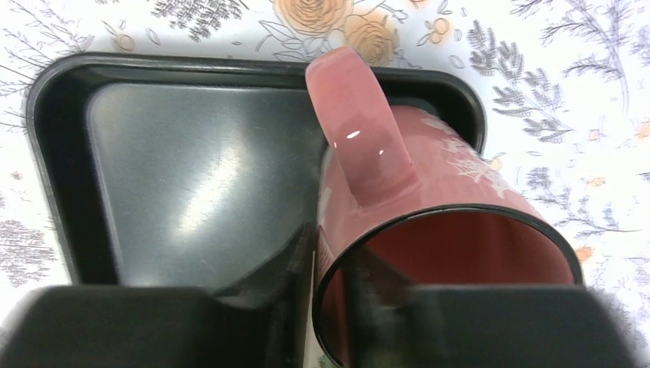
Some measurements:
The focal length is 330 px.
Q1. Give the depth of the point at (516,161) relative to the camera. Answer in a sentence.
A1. The camera depth at the point at (516,161) is 23.1cm.

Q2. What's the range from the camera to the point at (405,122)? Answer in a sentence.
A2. The range from the camera to the point at (405,122) is 15.7cm.

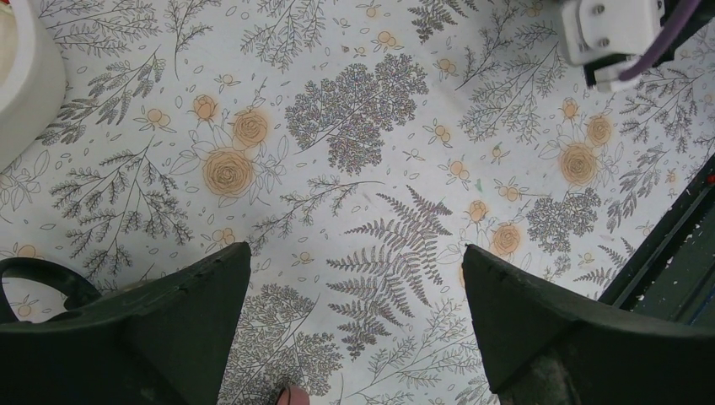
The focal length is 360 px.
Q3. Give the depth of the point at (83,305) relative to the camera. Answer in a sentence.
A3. The camera depth at the point at (83,305) is 24.9cm.

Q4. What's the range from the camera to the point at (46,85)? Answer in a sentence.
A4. The range from the camera to the point at (46,85) is 23.4cm.

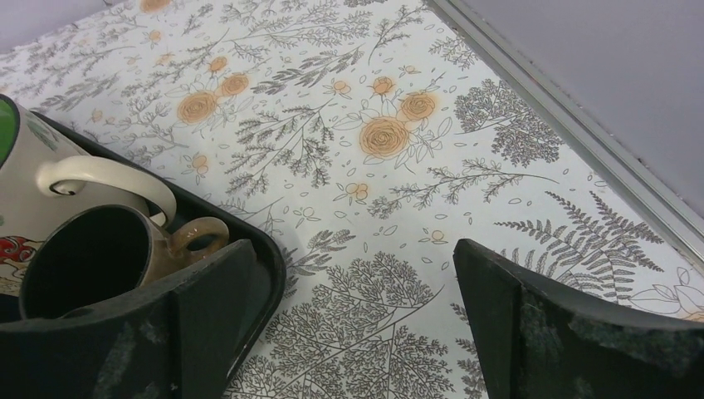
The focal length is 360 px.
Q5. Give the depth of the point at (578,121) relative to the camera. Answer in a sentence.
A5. The camera depth at the point at (578,121) is 27.5cm.

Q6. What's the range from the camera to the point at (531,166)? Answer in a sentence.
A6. The range from the camera to the point at (531,166) is 25.6cm.

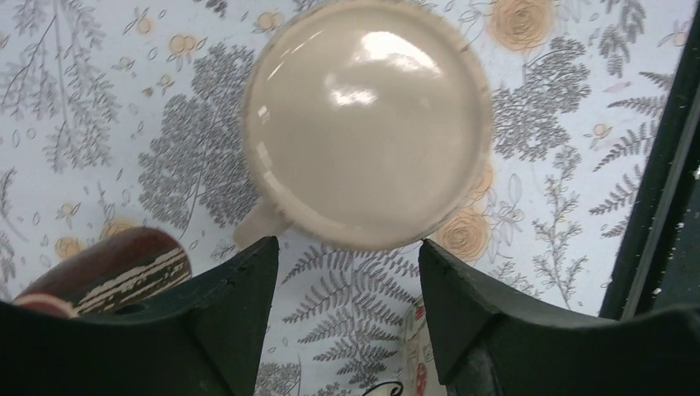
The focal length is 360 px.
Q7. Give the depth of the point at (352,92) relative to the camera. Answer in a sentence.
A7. The camera depth at the point at (352,92) is 10.1cm.

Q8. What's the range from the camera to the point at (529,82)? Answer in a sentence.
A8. The range from the camera to the point at (529,82) is 23.2cm.

